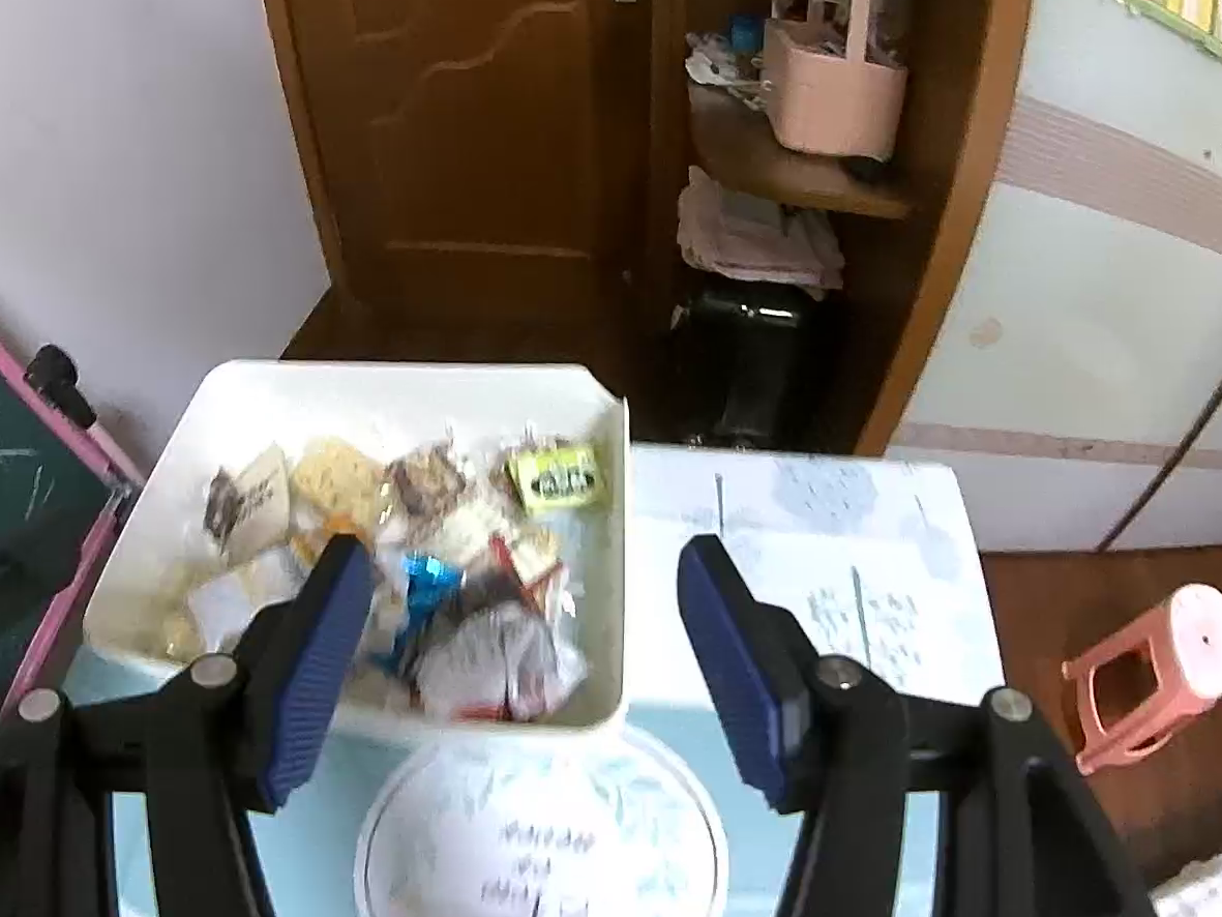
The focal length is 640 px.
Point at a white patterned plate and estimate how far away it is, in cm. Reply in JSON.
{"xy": [543, 859], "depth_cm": 27.1}
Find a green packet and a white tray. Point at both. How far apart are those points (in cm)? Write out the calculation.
Green packet: pixel (559, 476), depth ≈ 42.0 cm
White tray: pixel (373, 381), depth ≈ 44.4 cm
Difference across the image ≈ 14.6 cm
Depth difference = 44.4 − 42.0 = 2.4 cm
Total distance = √(difference across the image² + depth difference²) = √(14.6² + 2.4²) = 14.8 cm
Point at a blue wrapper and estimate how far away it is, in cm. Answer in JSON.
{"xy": [431, 569], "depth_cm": 34.2}
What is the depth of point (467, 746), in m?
0.322
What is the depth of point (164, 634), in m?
0.336
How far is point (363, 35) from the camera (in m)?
1.224
